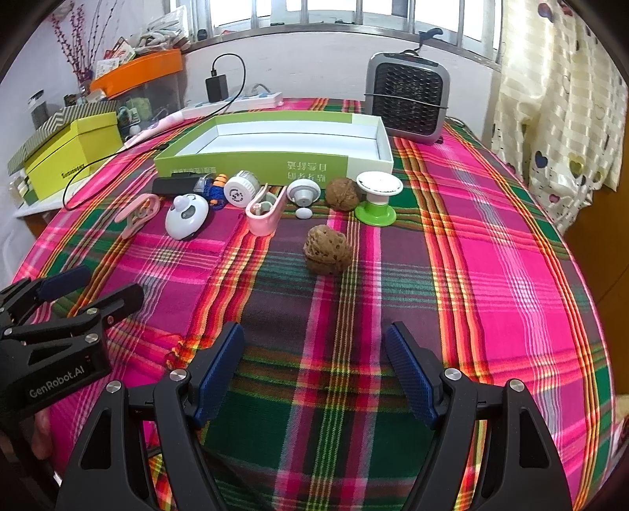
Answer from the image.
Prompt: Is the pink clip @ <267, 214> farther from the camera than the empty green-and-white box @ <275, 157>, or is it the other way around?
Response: the empty green-and-white box

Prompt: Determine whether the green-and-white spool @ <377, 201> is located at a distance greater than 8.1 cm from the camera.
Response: yes

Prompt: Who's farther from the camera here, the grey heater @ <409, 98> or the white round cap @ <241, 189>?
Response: the grey heater

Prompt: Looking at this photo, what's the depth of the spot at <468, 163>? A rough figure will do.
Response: 27 cm

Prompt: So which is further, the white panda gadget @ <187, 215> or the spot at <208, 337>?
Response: the white panda gadget @ <187, 215>

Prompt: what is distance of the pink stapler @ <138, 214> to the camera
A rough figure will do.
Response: 17 cm

